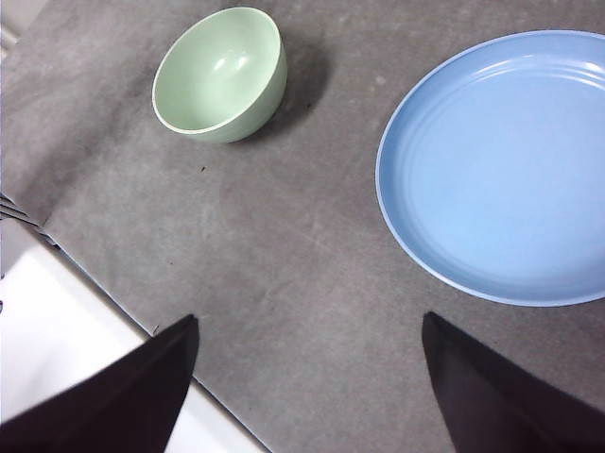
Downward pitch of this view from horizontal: 59 degrees
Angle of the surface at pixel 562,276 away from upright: 65 degrees
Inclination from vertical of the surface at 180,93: 22 degrees
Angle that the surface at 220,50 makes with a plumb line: 30 degrees
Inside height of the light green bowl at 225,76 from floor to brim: 5.5 cm
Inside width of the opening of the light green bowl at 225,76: 13.3 cm
